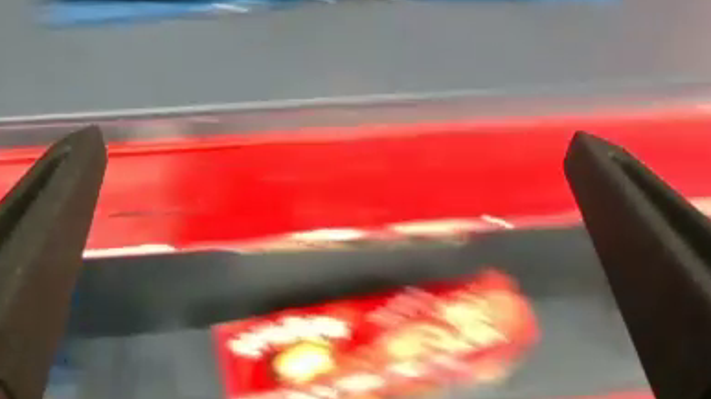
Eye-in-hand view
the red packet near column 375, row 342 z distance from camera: 483 millimeters
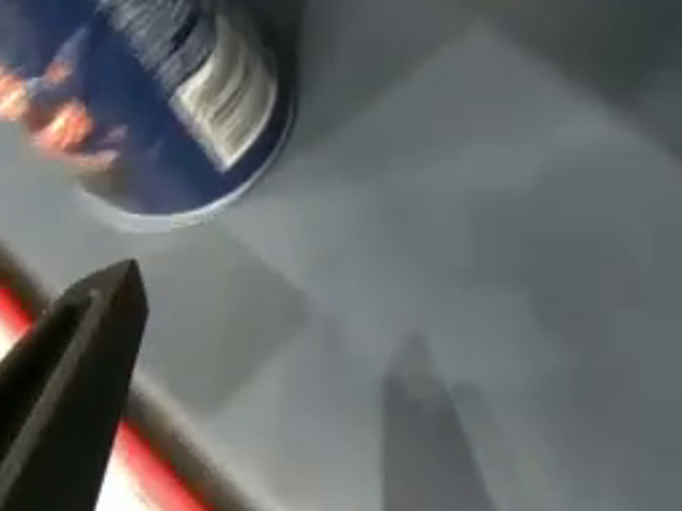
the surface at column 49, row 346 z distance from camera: 102 millimeters
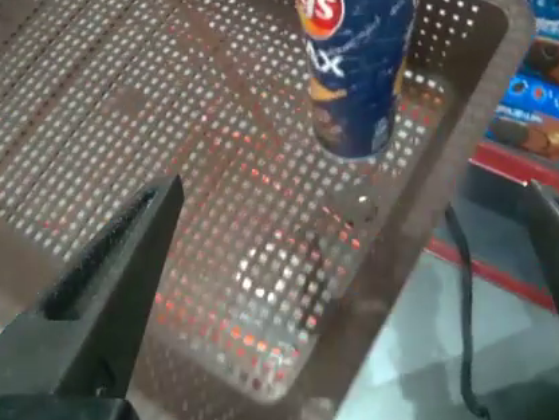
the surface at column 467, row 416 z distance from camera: 990 millimeters
